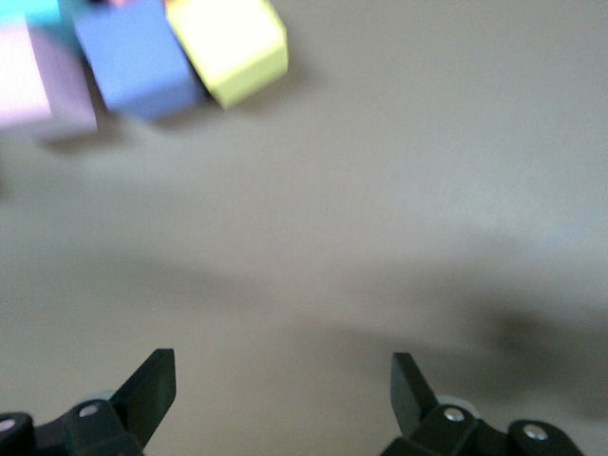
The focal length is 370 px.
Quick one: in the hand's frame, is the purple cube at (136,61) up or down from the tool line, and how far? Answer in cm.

up by 17.1

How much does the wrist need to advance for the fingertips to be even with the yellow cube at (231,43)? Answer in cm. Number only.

10.2

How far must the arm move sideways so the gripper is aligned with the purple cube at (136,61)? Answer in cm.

left by 10.7

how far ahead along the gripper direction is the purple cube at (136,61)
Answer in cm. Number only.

10.1

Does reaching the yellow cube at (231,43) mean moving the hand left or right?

left

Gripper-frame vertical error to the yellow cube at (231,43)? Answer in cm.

up by 18.3

